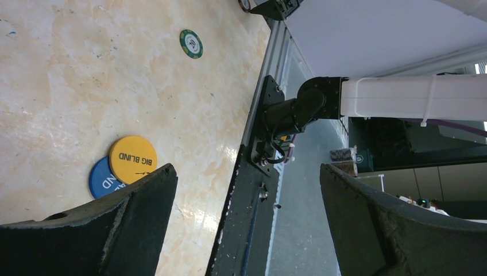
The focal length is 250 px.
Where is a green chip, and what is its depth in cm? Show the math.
Location: (190, 41)
Endpoints: (184, 30), (198, 58)
Apparent size = sqrt((198 - 184)^2 + (58 - 30)^2) = 31 px
True size ≈ 4.0 cm
Depth = focal length * true size / apparent size = 250 * 4.0 / 31 = 32.3 cm
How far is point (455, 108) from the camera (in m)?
0.301
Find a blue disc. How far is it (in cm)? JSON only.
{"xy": [105, 184], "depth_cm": 21.5}
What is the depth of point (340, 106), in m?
0.367
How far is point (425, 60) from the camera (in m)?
0.642
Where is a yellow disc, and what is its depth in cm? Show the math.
Location: (132, 152)
Endpoints: (112, 169), (152, 146)
Apparent size = sqrt((152 - 112)^2 + (169 - 146)^2) = 46 px
True size ≈ 4.5 cm
Depth = focal length * true size / apparent size = 250 * 4.5 / 46 = 24.5 cm
